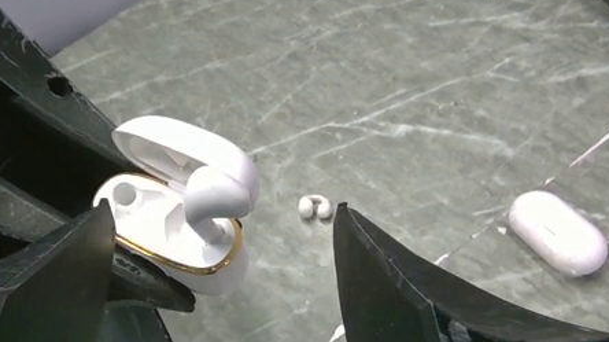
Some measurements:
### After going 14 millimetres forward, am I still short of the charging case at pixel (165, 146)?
Yes.

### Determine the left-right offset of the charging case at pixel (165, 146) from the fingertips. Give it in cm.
Left: 1.8 centimetres.

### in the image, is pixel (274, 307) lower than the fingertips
Yes.

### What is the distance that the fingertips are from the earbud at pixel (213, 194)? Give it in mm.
9 millimetres.

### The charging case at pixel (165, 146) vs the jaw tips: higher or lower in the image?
Higher.

